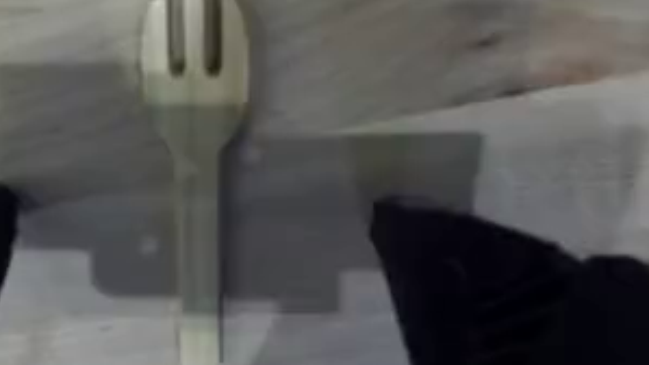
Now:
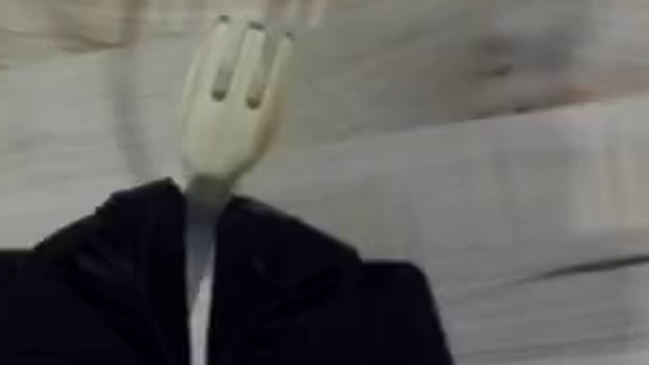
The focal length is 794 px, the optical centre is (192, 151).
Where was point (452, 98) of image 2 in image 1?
[421, 81]
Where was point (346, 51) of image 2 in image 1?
[272, 23]
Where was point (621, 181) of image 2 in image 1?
[638, 174]
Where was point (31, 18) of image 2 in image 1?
out of view
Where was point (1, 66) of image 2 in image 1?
out of view
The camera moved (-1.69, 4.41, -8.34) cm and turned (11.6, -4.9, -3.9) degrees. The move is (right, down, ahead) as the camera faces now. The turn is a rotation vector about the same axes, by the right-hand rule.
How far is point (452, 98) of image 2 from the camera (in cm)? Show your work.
Match in image 1: (421, 81)
Lens distortion: small
With the camera's turn undone = (421, 81) rotated by (-11.6, 4.9, 3.9) degrees = (497, 261)
Disparity in y = 261 − 98 = 163 px
Pixels from centre = 261 − 151 = 110 px
Depth = (focal length × move down − pixels from centre × move ahead) / disparity = (794 × 4.41 − 110 × (-8.34)) / 163 = (3501.54 − (-917.4)) / 163 = 4418.94 / 163 = 27.1 cm
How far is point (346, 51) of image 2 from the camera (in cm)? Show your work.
Match in image 1: (272, 23)
Lens distortion: small
With the camera's turn undone = (272, 23) rotated by (-11.6, 4.9, 3.9) degrees = (343, 192)
Disparity in y = 192 − 51 = 141 px
Pixels from centre = 192 − 151 = 41 px
Depth = (focal length × move down − pixels from centre × move ahead) / disparity = (794 × 4.41 − 41 × (-8.34)) / 141 = (3501.54 − (-341.94)) / 141 = 3843.48 / 141 = 27.3 cm
